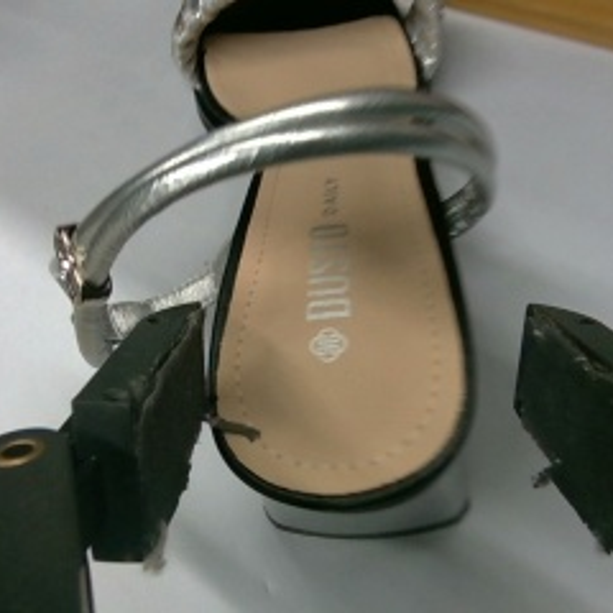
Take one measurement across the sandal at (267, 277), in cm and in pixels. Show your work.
True span ~ 6.5 cm
Edges: (252, 486), (280, 111)
Apparent span = sqrt((280 - 252)**2 + (486 - 111)**2) = 376 px
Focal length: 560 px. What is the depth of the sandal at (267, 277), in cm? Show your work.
Depth = focal length * true span / apparent span = 560 * 6.5 / 376 = 9.7 cm
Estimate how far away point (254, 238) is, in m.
0.133
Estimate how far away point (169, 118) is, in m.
0.225
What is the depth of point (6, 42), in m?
0.270
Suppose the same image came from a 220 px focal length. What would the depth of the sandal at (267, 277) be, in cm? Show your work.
Depth = focal length * true span / apparent span = 220 * 6.5 / 376 = 3.8 cm
